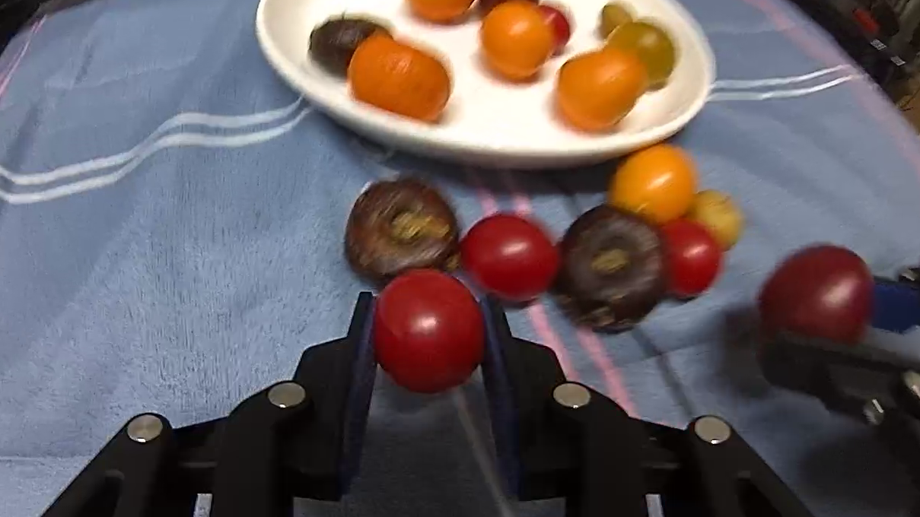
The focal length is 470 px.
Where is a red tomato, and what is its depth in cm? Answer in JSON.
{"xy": [428, 329], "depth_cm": 10.3}
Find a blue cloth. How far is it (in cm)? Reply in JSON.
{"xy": [130, 225], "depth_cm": 17.0}
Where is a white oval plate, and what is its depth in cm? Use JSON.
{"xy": [503, 141], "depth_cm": 16.2}
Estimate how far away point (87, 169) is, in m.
0.191
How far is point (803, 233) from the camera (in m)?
0.182
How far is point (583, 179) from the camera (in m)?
0.198
